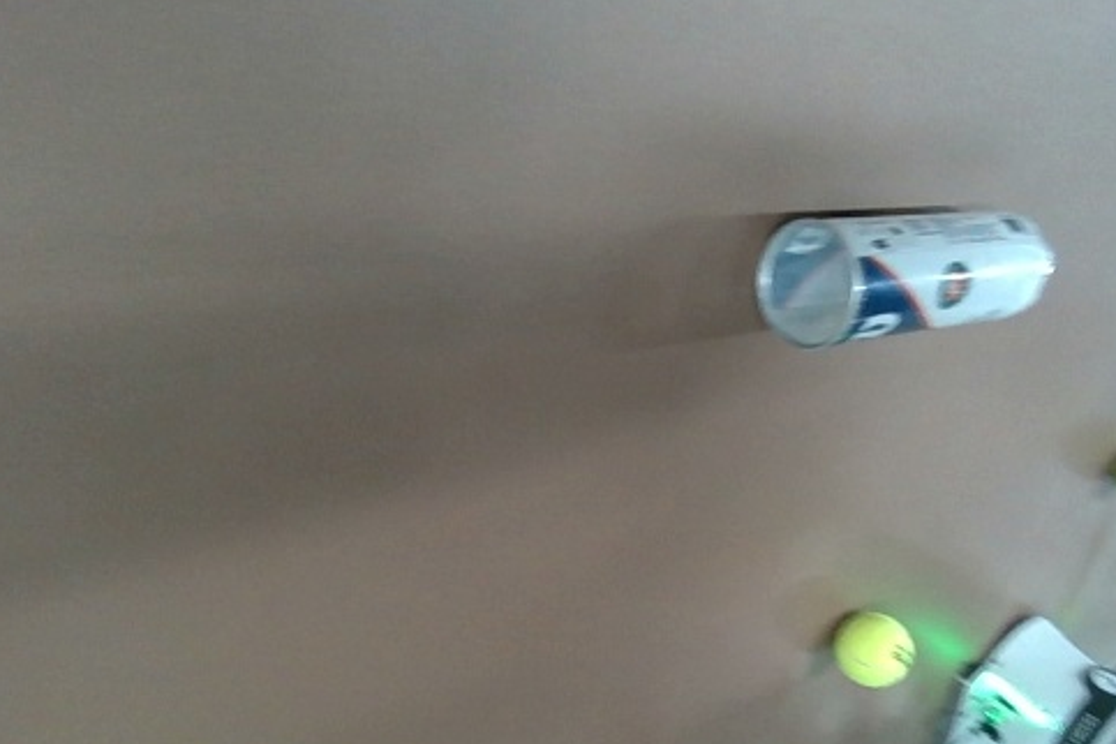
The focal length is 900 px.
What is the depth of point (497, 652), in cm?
57.2
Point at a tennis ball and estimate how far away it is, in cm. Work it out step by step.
Pixel: (869, 645)
Edges: (835, 650), (913, 650)
Size in the image = 913 - 835 = 78 px
Real size ~ 6.9 cm
Distance = focal length * real size / size in the image = 900 * 6.9 / 78 = 79.6 cm
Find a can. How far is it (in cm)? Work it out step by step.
Pixel: (839, 278)
Edges: (901, 216), (908, 332)
Size in the image = sqrt((908 - 901)**2 + (332 - 216)**2) = 116 px
Real size ~ 6.9 cm
Distance = focal length * real size / size in the image = 900 * 6.9 / 116 = 53.5 cm
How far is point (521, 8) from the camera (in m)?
0.387
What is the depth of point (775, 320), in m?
0.555
